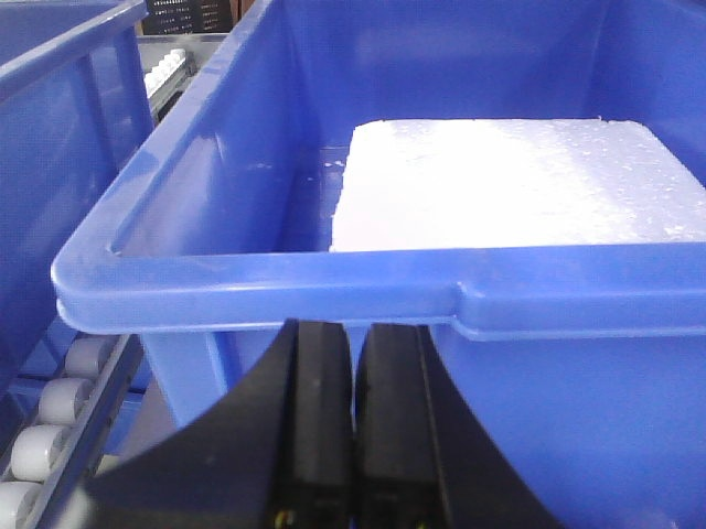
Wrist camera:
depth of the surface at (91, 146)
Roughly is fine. Around 0.43 m.
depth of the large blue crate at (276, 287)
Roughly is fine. Around 0.14 m.
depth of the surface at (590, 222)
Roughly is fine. Around 0.33 m.
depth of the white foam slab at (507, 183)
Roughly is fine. Around 0.38 m.
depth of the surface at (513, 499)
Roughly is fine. Around 0.07 m.
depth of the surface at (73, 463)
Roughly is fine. Around 0.30 m.
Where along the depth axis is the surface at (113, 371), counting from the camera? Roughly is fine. Around 0.35 m.
